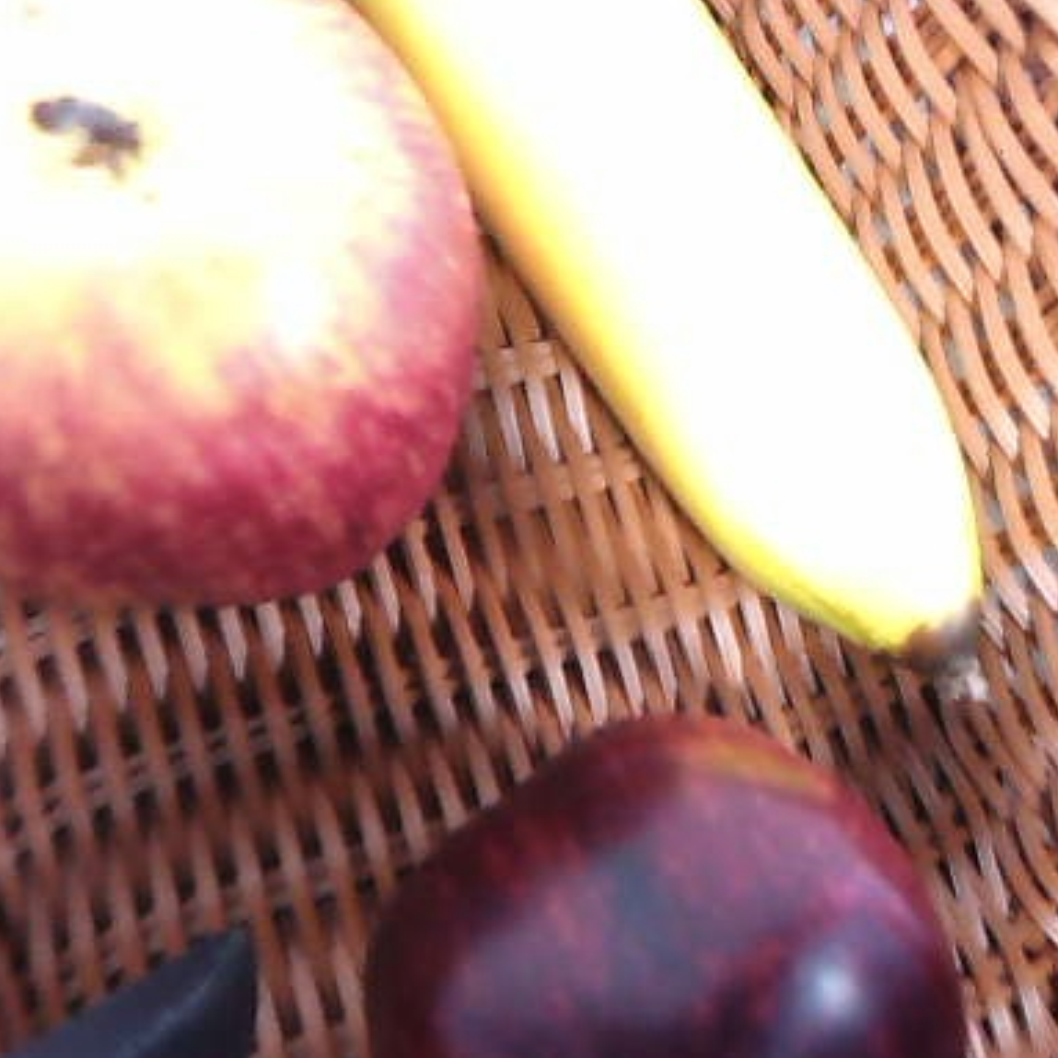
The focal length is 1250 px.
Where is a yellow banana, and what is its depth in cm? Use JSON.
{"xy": [689, 324], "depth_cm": 15.1}
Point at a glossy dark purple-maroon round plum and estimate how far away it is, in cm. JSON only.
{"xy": [667, 1017], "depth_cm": 10.6}
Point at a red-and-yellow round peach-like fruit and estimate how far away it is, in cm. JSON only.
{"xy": [117, 283], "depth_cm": 11.2}
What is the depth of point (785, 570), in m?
0.152
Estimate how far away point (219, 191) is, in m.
0.115
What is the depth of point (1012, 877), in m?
0.179
